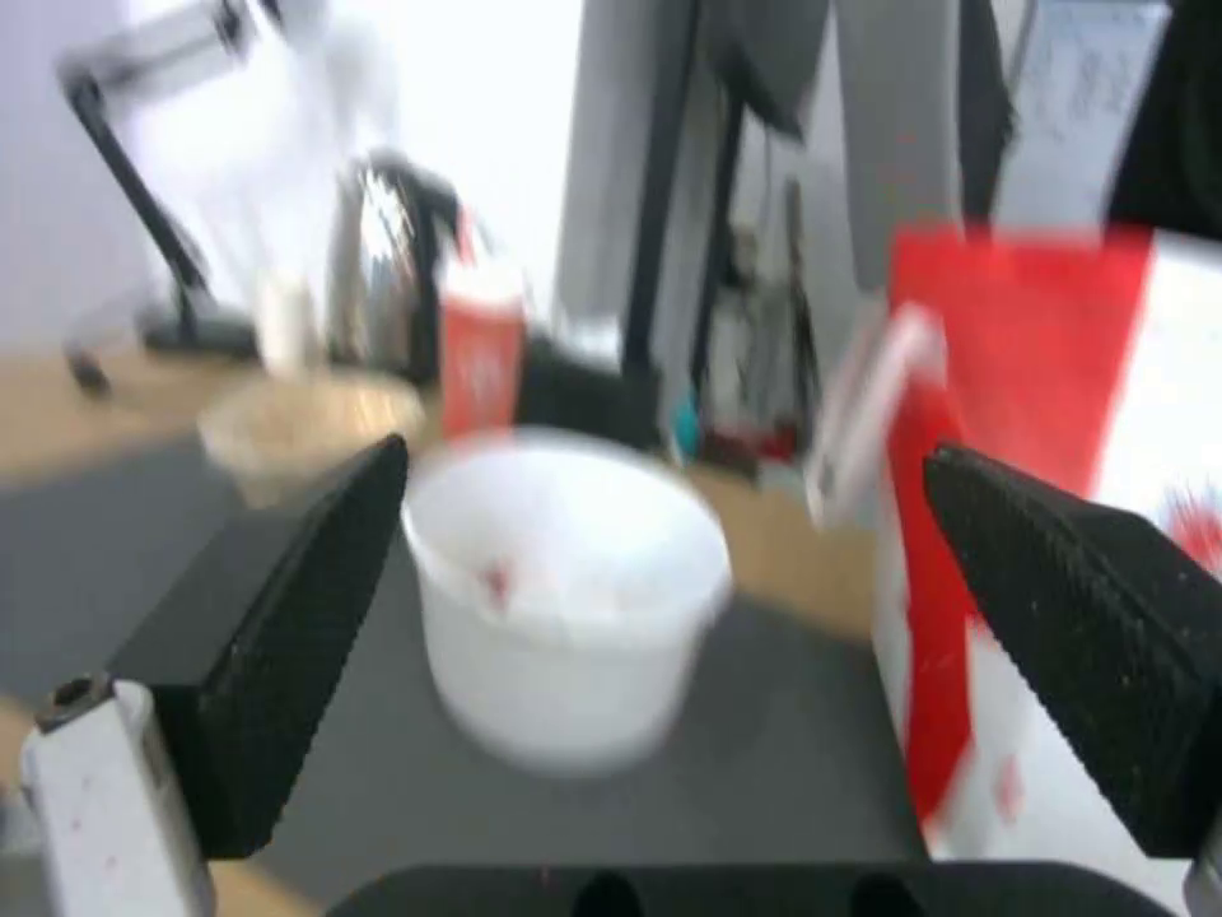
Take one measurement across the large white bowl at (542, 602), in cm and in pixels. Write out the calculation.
True size ≈ 20.3 cm
Edge pixels: (424, 624), (730, 569)
Size in the image = √((730 − 424)² + (624 − 569)²) = 311 px
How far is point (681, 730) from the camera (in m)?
0.437
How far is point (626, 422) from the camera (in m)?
0.788
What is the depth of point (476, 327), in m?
0.545
